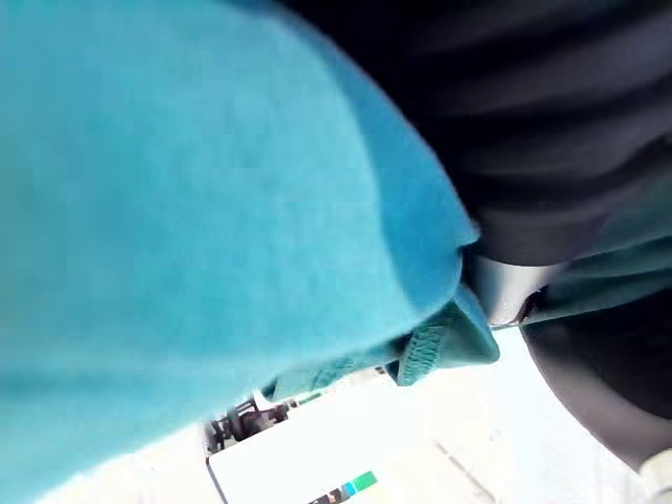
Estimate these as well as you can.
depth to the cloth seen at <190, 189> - 4.2 centimeters
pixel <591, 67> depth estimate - 4.6 centimeters
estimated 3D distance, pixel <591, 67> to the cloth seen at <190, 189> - 6.0 centimeters
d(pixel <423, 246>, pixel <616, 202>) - 3.8 centimeters
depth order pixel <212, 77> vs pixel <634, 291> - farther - Pixel <634, 291>
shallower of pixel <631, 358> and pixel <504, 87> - Pixel <504, 87>
